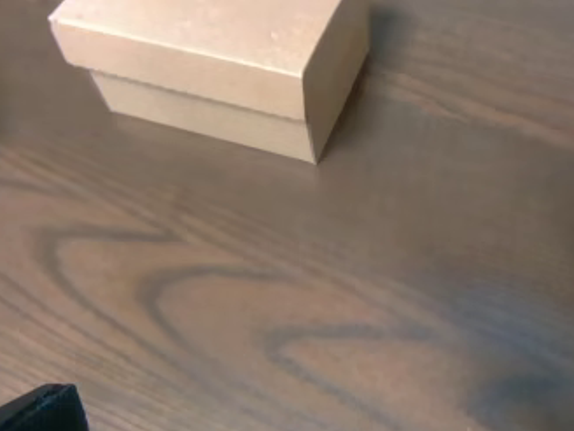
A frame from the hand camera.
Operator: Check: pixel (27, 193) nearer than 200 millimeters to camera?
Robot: no
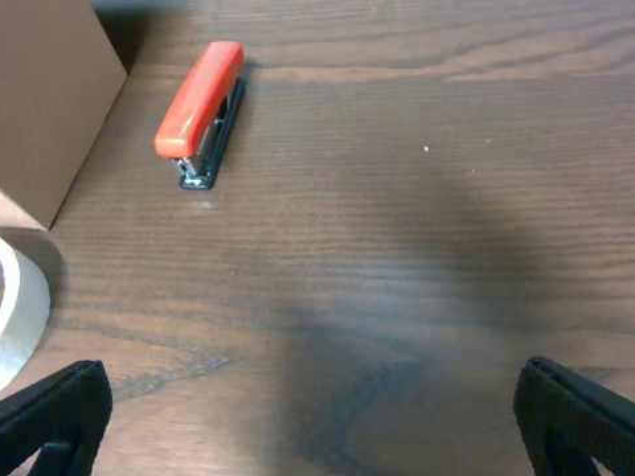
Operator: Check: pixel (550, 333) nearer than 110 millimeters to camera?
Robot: no
